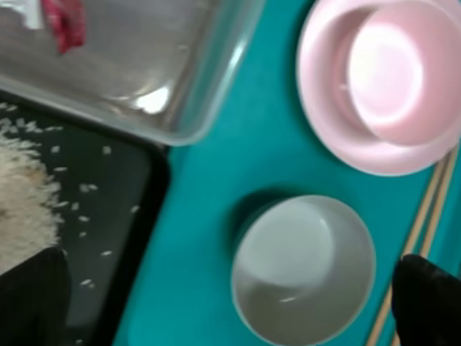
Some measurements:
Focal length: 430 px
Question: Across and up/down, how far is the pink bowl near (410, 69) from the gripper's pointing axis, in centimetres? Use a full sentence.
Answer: To center the pink bowl near (410, 69) on the tool axis, the gripper moves 16 centimeters right and 6 centimeters down.

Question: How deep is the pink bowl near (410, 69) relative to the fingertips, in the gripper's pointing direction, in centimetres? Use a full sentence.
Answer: For the fingertips to be even with the pink bowl near (410, 69), the arm must advance 30 centimeters.

